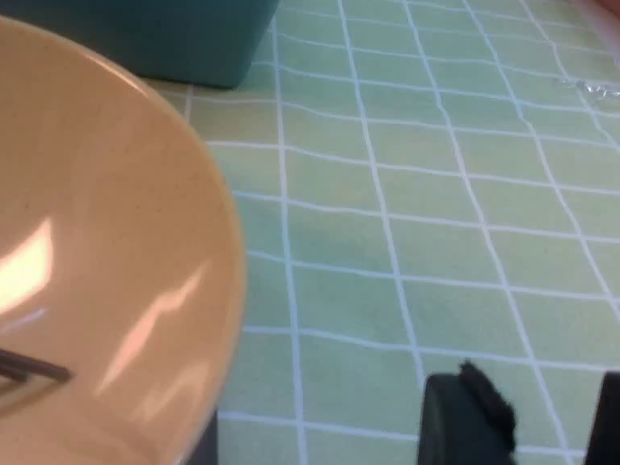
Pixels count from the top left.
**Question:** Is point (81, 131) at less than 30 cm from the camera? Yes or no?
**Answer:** yes

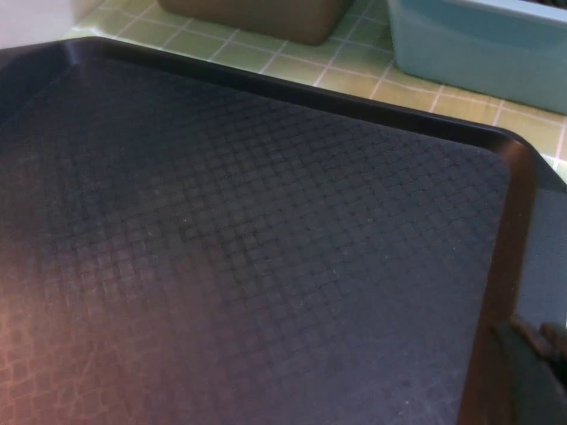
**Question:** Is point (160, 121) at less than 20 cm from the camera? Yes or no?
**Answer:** no

